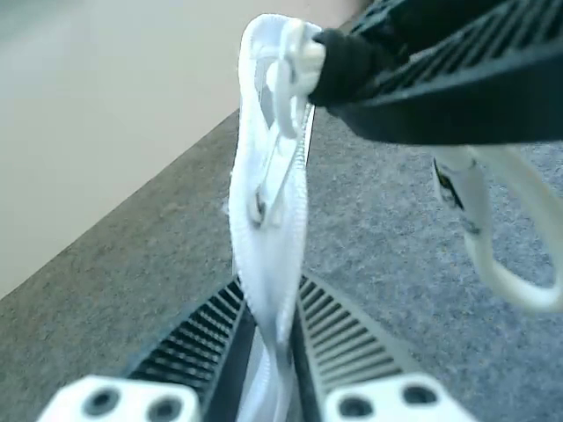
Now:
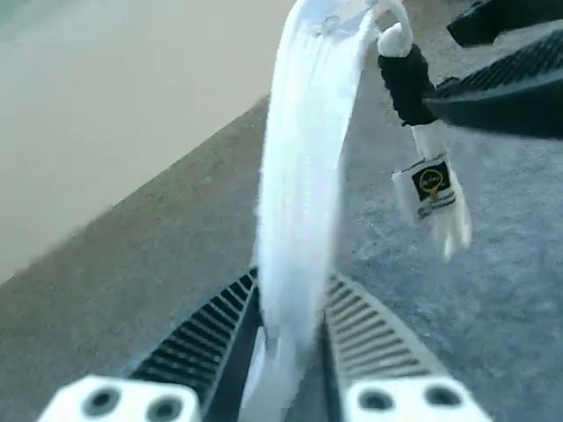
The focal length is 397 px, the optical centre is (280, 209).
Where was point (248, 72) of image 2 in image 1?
[204, 95]
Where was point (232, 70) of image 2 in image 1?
[188, 95]
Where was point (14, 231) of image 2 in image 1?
out of view
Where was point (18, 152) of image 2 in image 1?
out of view
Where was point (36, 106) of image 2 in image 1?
out of view
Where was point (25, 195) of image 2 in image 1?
out of view
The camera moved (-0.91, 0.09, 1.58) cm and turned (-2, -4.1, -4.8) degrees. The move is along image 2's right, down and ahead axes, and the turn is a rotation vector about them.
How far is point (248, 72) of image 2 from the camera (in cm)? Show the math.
Same point in image 1: (204, 95)
Lens distortion: small
Corrected for the turn = (204, 95) rotated by (2, 4.1, 4.8) degrees = (243, 76)
Parallax in x = 243 - 248 = -5 px, too small to triangulate
Depth ~ 54.5 cm
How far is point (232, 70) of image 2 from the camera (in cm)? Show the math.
Same point in image 1: (188, 95)
Lens distortion: small
Corrected for the turn = (188, 95) rotated by (2, 4.1, 4.8) degrees = (227, 75)
Parallax in x = 227 - 232 = -5 px, too small to triangulate
Depth ~ 53.3 cm
